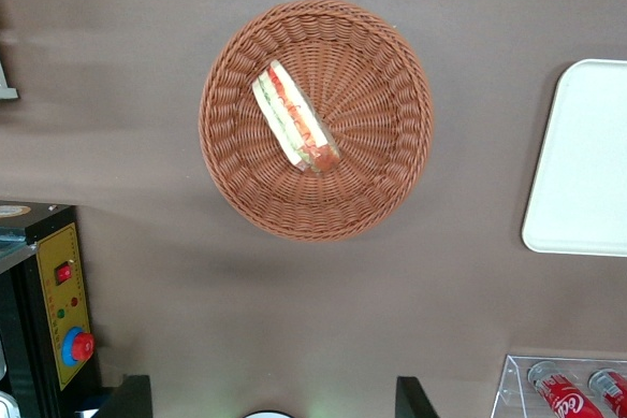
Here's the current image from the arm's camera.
Question: how much further forward from the jaw tips to the sandwich
Answer in cm. A rough figure will do. Write numbers in words.
Answer: Thirty-four centimetres

Question: To aim at the sandwich, where should the TCP go, across and up or down? Answer in cm. A rough figure will do. Write numbers in words.
Answer: Zero centimetres to the right, fifteen centimetres up

